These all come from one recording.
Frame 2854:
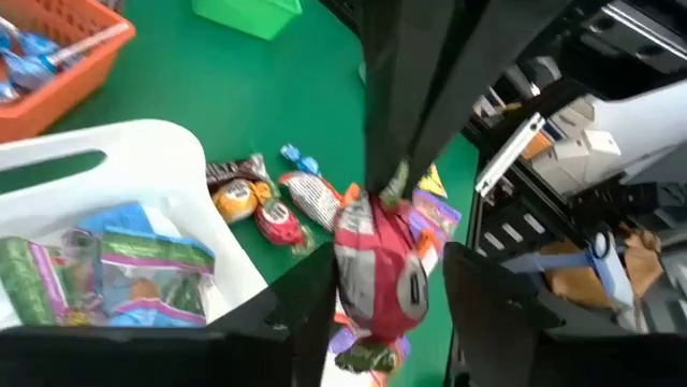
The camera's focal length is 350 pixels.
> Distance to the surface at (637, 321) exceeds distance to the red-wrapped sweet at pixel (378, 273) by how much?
It's 99.3 cm farther away.
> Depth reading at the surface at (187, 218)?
About 22.5 cm from the camera.
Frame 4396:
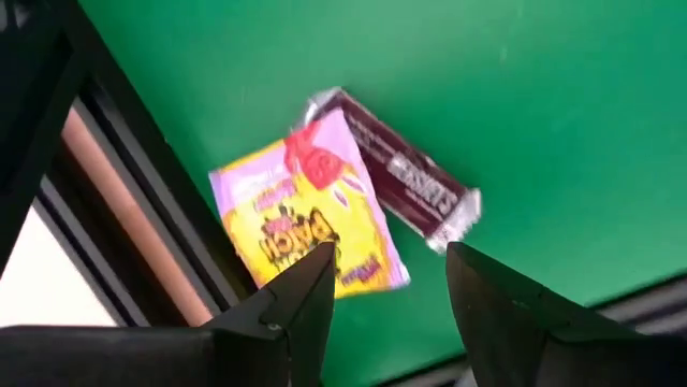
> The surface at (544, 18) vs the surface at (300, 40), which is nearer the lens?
The surface at (544, 18), it seems.
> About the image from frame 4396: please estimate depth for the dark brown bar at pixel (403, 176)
Close to 15.1 cm.
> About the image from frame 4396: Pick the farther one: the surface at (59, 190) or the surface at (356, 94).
That would be the surface at (59, 190).
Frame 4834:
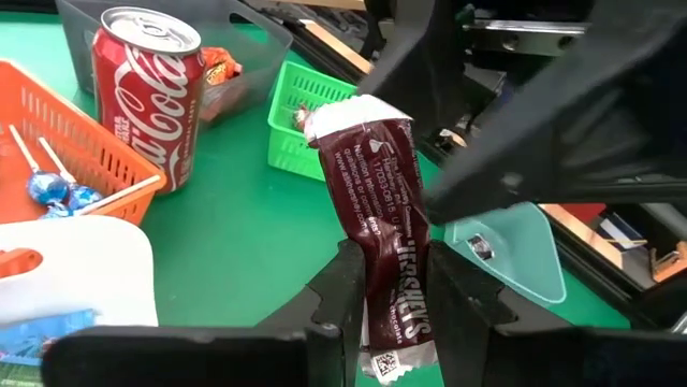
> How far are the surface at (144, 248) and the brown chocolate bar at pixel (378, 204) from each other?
Just about 12.1 cm.
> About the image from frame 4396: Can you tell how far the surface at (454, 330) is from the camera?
About 17.3 cm from the camera.
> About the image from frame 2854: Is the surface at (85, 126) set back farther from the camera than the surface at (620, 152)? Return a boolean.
False
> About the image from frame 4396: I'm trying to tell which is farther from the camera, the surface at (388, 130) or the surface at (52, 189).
The surface at (52, 189) lies farther out.
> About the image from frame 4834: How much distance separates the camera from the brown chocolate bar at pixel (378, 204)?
Roughly 9.8 cm from the viewpoint.
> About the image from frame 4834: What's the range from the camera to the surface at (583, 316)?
The surface at (583, 316) sits about 39.4 cm away.
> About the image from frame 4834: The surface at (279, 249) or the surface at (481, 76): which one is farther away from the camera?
It would be the surface at (481, 76).
